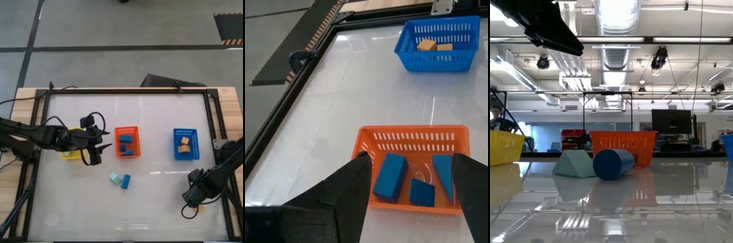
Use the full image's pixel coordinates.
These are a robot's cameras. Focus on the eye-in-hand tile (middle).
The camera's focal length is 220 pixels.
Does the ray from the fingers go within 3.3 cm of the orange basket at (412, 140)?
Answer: no
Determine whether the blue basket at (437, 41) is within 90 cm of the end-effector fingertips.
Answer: yes
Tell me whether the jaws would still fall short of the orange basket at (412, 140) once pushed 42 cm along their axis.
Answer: no
